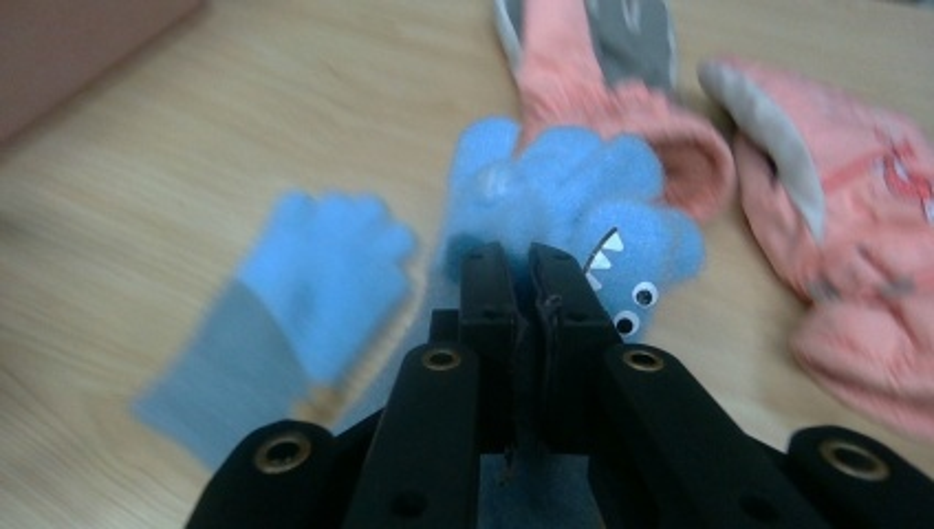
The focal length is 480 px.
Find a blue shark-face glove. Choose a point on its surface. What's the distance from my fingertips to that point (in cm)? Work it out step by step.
Where the fingertips would meet: pixel (503, 301), depth ≈ 11.2 cm
Blue shark-face glove: pixel (316, 289), depth ≈ 20.6 cm
Forward = object depth - fingertip depth = 20.6 - 11.2 = 9.4 cm
Right of the fingertips ≈ -7.3 cm
Down from the fingertips ≈ 0.2 cm
Straight-line distance = √(forward² + right² + down²) = √(9.4² + (-7.3)² + 0.2²) = 11.9 cm
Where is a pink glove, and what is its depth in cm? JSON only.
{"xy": [835, 157], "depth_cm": 20.2}
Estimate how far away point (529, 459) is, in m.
0.081
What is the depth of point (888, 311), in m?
0.172
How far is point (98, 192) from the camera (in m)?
0.250
